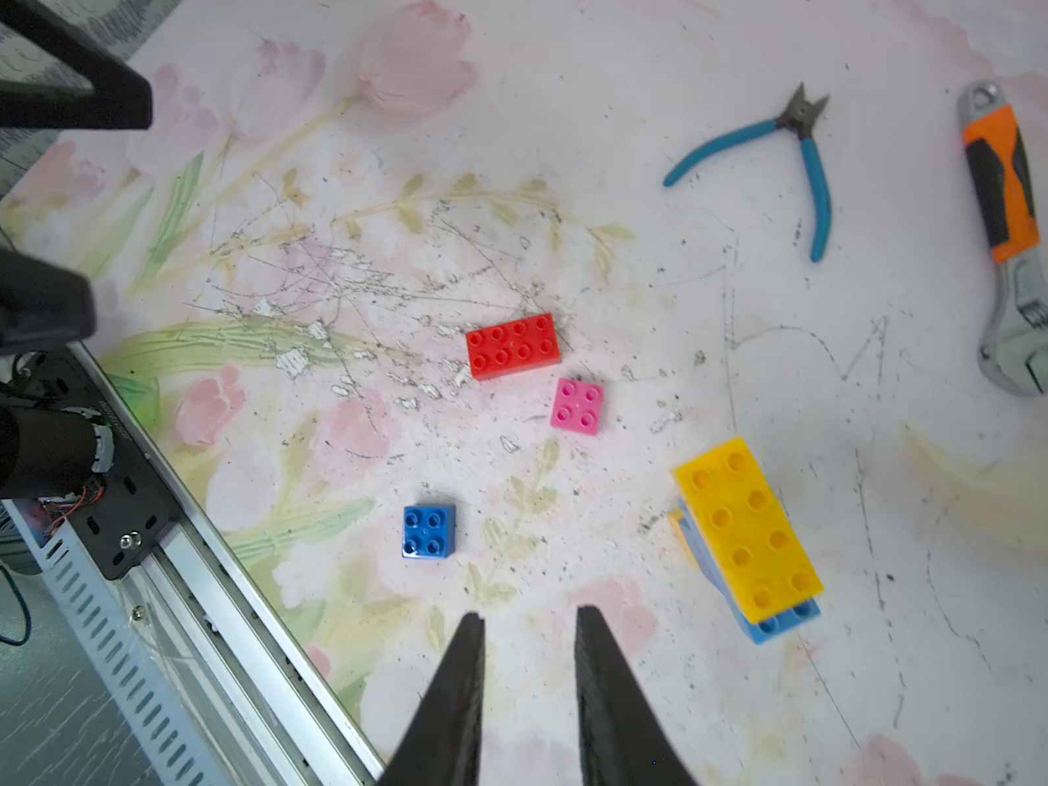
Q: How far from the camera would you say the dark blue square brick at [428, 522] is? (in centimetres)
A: 29.7 cm
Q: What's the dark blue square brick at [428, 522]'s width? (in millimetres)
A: 34 mm
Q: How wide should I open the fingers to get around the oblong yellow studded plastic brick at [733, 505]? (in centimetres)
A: 3.3 cm
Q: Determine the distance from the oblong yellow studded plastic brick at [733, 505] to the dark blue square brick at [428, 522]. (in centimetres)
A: 19.4 cm
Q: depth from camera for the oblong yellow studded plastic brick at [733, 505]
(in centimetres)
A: 18.5 cm
